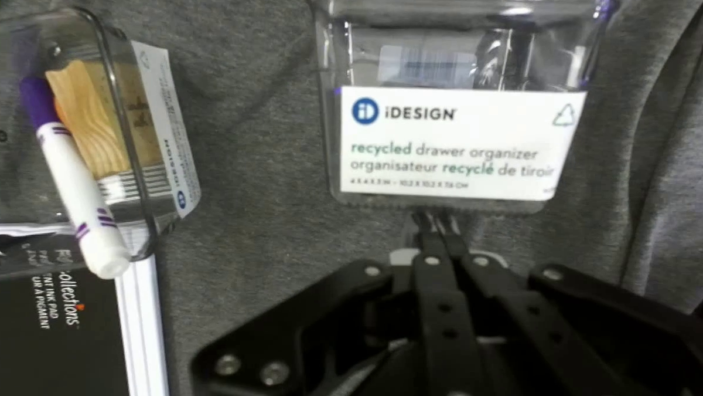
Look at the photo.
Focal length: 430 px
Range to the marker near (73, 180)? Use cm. ~18.3 cm
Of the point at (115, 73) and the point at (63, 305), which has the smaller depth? the point at (115, 73)
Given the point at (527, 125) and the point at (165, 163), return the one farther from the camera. the point at (165, 163)
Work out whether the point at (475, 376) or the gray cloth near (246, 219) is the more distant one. the gray cloth near (246, 219)
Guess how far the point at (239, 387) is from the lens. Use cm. ~8.1 cm
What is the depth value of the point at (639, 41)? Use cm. ~22.0 cm
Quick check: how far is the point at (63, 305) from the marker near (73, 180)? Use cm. ~13.5 cm
